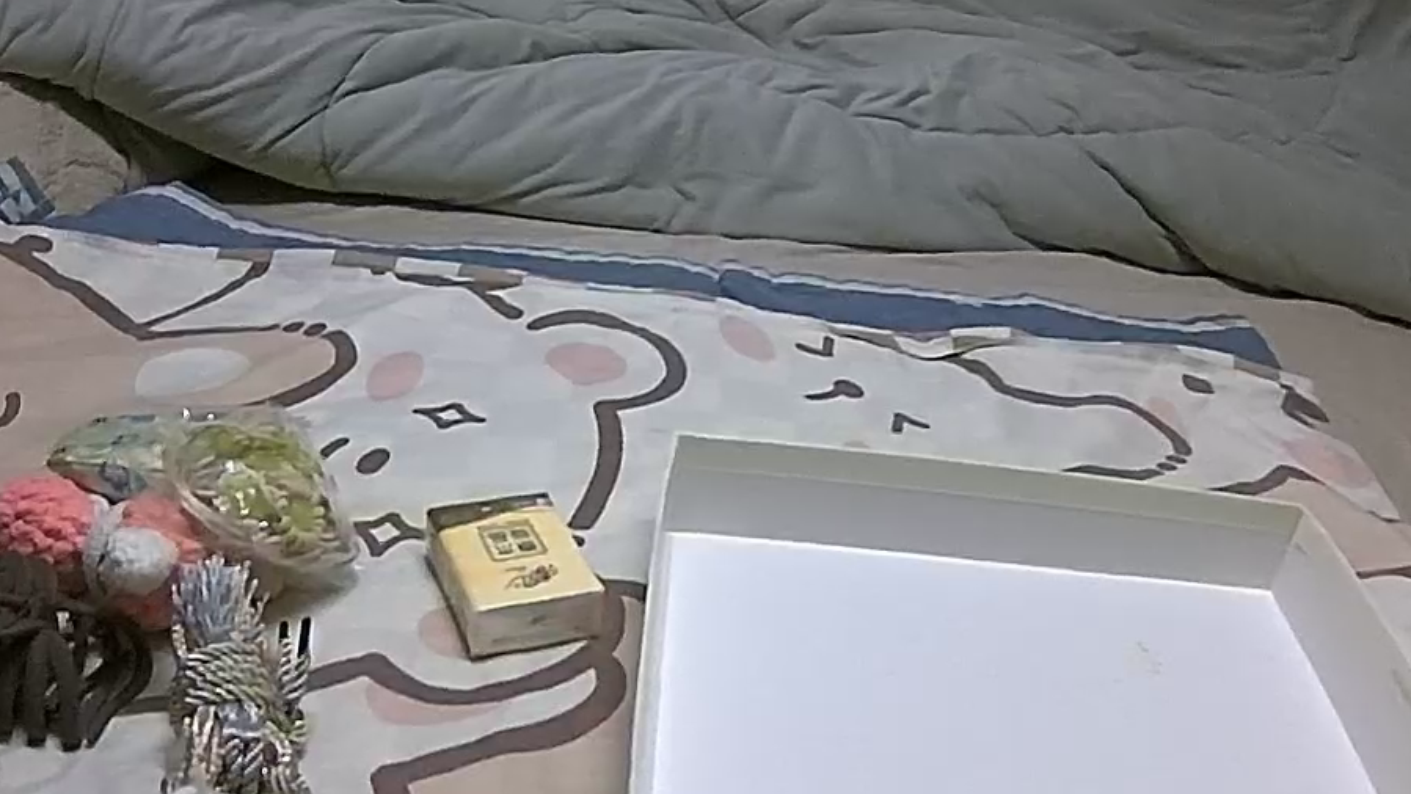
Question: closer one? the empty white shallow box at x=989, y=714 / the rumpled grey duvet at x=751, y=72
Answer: the empty white shallow box

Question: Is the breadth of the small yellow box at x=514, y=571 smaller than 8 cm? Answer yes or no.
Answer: yes

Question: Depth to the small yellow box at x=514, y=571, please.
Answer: 45.7 cm

